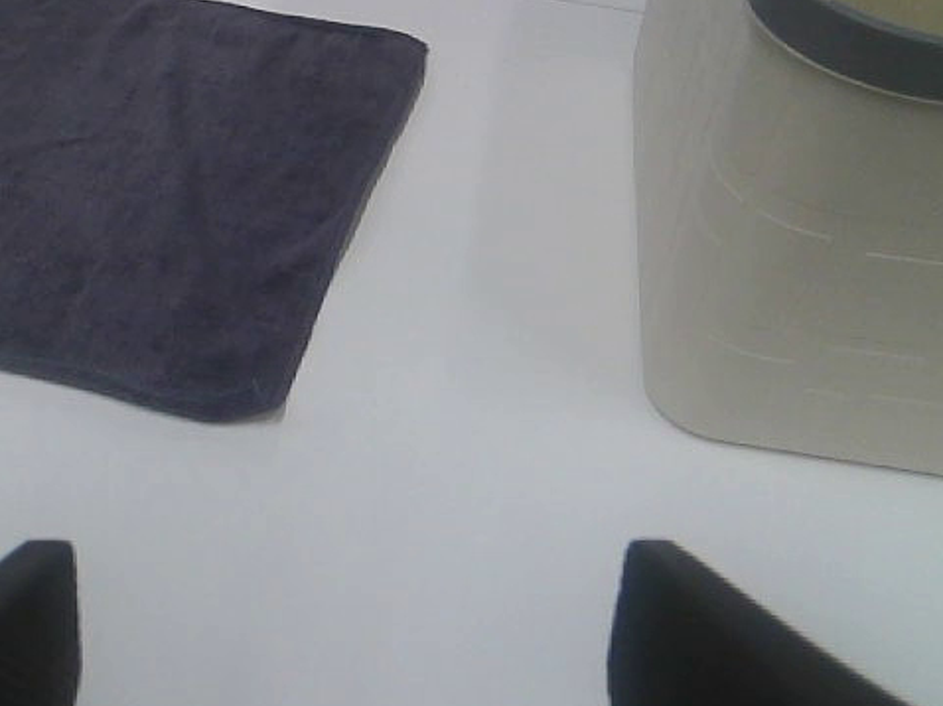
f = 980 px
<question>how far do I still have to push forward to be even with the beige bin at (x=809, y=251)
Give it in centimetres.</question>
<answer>About 22.8 centimetres.</answer>
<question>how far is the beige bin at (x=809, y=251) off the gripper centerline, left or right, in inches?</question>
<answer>6.5 inches right.</answer>
